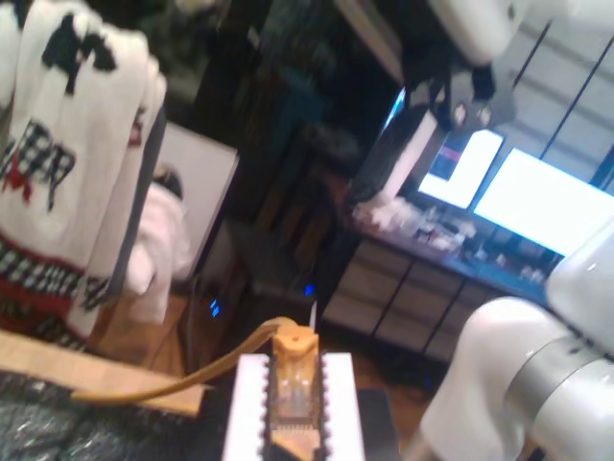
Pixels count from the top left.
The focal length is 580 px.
**Estimate, in the real 3D scene, the distance from the surface at (x=361, y=65) to the surface at (x=484, y=376).**
The distance from the surface at (x=361, y=65) to the surface at (x=484, y=376) is 1.99 meters.

**Could you check which is nearer to the camera, the surface at (x=587, y=171) or the surface at (x=202, y=27)?**
Depth-wise, of the surface at (x=587, y=171) and the surface at (x=202, y=27), the nearer is the surface at (x=202, y=27).

**Nearer to camera: the surface at (x=484, y=376), or the surface at (x=361, y=65)?**
Between the surface at (x=484, y=376) and the surface at (x=361, y=65), the one closer to the camera is the surface at (x=484, y=376).

